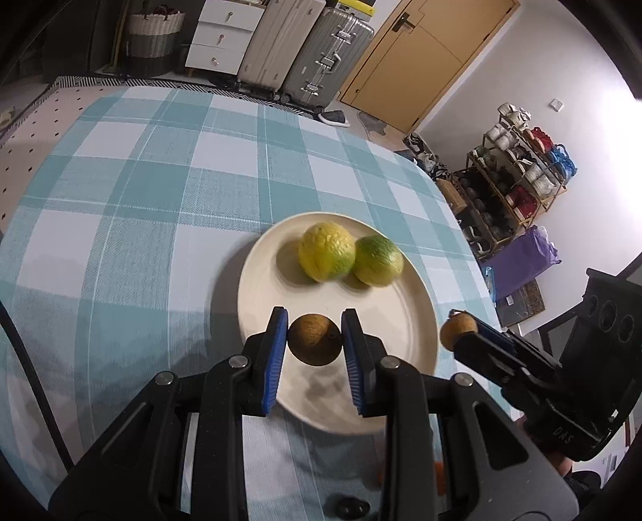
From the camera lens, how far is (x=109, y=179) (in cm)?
16.7

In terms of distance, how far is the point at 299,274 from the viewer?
0.692ft

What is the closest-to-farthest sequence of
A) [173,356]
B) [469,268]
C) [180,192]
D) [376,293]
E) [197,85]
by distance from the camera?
[173,356]
[180,192]
[376,293]
[469,268]
[197,85]

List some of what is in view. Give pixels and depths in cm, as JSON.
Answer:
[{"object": "cream plate", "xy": [405, 320], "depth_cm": 24.0}, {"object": "brown fruit", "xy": [315, 339], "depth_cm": 11.4}]

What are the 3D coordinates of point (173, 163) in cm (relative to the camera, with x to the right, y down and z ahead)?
(-14.6, -9.0, 21.4)

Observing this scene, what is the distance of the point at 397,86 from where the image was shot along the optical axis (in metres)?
1.765

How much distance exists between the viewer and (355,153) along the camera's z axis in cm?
39.8

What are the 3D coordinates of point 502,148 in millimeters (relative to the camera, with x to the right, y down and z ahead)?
(1216, -665, 1152)

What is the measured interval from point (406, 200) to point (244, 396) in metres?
0.391

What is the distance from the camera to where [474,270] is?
39.7 centimetres

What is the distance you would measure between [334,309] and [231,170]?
0.177 meters

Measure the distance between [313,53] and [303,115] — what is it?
1.351ft

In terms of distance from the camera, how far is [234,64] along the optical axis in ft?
3.580

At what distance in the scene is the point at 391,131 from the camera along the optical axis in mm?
2039

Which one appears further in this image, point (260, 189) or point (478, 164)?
point (478, 164)

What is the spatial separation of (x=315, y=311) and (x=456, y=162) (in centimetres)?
222.0

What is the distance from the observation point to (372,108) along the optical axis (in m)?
1.966

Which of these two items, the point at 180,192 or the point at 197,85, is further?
the point at 197,85
